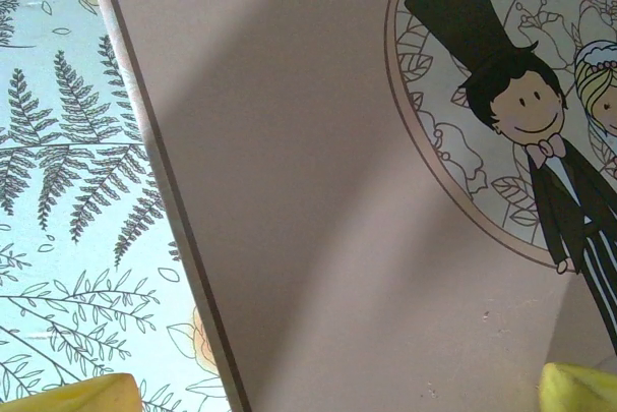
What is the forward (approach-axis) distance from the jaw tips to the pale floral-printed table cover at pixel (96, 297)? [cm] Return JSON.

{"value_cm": 5.8}

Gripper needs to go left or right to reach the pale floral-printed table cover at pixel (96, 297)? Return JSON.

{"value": "left"}

